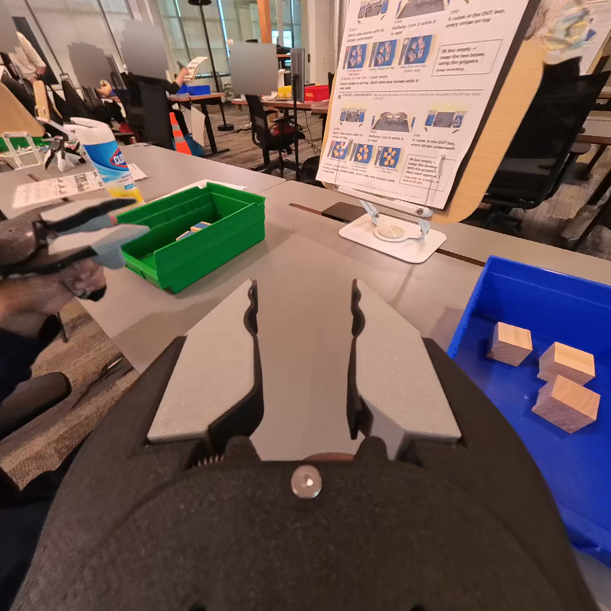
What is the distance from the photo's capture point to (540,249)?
0.57 meters

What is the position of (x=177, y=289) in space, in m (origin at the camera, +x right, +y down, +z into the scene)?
(-0.252, -0.031, 0.503)

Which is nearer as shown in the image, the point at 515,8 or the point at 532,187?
the point at 515,8

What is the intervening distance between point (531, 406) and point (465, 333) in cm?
12.3

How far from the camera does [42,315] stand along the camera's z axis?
1.102 feet

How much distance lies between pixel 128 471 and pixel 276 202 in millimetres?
852

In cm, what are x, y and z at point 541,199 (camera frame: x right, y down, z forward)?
(142.9, -64.5, 155.4)

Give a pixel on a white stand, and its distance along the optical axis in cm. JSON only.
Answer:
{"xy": [393, 238], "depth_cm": 61.6}

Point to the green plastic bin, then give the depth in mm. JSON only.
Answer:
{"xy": [205, 257], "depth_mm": 522}

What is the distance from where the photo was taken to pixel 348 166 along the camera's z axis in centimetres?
52.8

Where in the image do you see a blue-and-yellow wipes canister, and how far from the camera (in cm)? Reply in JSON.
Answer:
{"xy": [105, 158], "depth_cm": 70.1}

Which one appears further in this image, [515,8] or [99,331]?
[99,331]

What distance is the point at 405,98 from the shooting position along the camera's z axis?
0.43m

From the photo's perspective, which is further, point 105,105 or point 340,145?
point 105,105

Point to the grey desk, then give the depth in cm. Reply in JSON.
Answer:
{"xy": [307, 251], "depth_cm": 60.4}

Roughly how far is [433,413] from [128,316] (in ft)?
1.76

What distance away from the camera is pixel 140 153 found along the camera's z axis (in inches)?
52.74

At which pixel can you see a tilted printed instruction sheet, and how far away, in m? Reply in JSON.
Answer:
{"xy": [420, 99], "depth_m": 0.417}

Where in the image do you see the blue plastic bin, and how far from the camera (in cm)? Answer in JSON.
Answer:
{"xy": [516, 287], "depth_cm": 38.3}

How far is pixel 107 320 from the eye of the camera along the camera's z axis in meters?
0.46

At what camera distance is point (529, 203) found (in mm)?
1606

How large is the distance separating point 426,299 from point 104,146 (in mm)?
895

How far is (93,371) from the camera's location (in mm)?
1286
